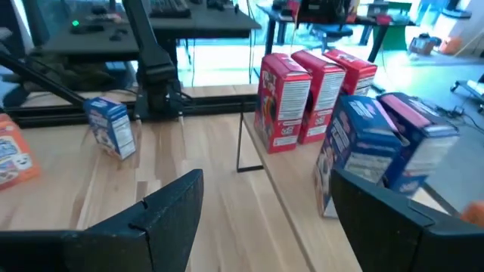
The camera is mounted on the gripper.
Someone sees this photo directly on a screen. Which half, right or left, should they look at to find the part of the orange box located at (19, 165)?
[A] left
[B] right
[A] left

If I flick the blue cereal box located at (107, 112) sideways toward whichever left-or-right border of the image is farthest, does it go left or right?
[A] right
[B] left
[A] right

